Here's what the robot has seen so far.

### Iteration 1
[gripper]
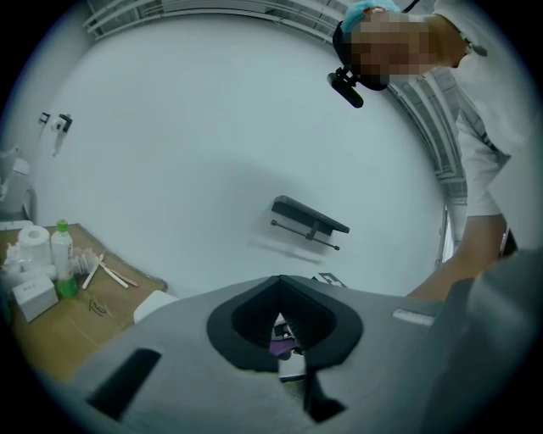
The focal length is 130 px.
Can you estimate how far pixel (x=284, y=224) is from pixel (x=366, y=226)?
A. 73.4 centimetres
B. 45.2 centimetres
B.
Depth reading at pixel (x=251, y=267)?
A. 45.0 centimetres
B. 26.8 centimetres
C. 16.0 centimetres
A.
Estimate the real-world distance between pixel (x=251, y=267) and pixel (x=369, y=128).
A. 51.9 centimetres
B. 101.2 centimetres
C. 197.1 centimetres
B.
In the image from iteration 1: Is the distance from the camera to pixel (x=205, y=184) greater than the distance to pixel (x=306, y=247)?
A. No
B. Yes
A.

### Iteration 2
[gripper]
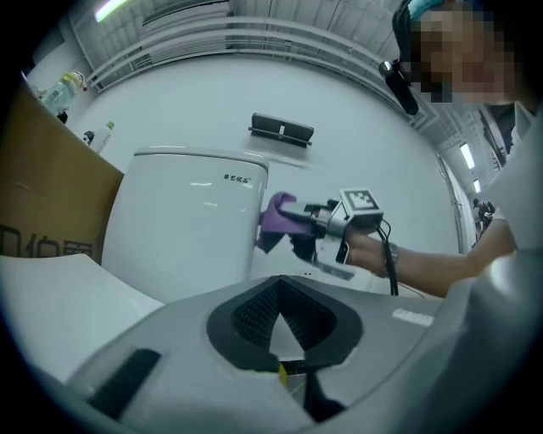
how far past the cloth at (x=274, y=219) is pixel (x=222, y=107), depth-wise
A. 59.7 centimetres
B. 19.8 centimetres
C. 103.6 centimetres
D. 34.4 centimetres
D.
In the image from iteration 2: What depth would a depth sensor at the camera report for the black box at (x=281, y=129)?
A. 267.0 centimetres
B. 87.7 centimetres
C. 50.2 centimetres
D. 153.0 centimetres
C.
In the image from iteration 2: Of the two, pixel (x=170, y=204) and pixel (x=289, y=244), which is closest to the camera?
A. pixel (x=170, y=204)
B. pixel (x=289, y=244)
A.
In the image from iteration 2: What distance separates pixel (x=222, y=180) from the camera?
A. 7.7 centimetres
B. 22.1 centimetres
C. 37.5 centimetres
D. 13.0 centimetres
B.
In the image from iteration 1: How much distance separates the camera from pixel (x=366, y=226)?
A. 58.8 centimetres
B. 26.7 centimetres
A.
